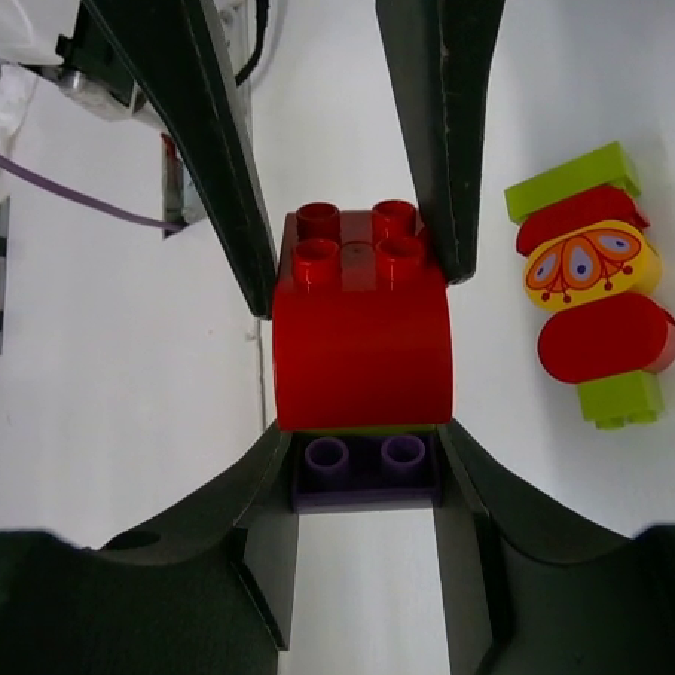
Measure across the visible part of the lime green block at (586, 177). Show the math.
Actual size ~ 6.6 cm
Edges: (506, 196), (633, 167)
Apparent size = sqrt((633 - 506)**2 + (196 - 167)**2) = 130 px
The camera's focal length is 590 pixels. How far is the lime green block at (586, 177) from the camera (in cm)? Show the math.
Depth = focal length * actual size / apparent size = 590 * 6.6 / 130 = 30.0 cm
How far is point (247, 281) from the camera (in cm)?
10.8
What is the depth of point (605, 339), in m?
0.28
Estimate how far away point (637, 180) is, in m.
0.30
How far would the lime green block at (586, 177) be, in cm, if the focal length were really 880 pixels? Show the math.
Depth = focal length * actual size / apparent size = 880 * 6.6 / 130 = 44.7 cm
